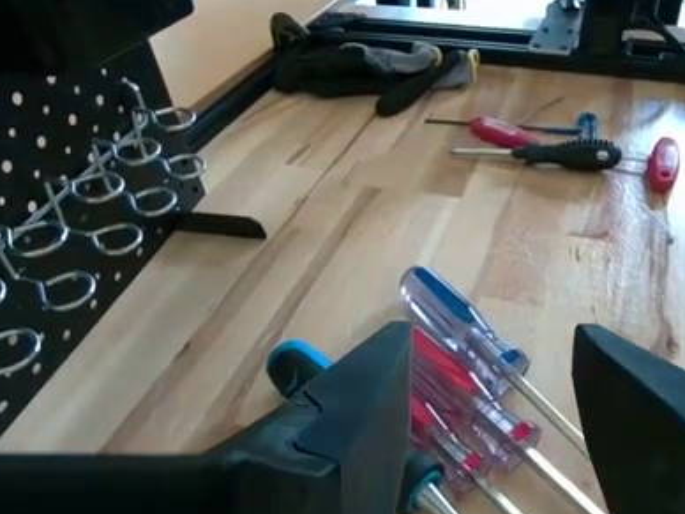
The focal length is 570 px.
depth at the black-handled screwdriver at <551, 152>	19.6 inches
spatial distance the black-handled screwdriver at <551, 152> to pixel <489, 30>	11.7 inches
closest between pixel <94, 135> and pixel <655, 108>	Pixel <94, 135>
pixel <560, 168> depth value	19.6 inches
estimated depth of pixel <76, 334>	15.1 inches
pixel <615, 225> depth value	16.9 inches
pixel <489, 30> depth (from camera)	28.3 inches
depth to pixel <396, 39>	28.5 inches
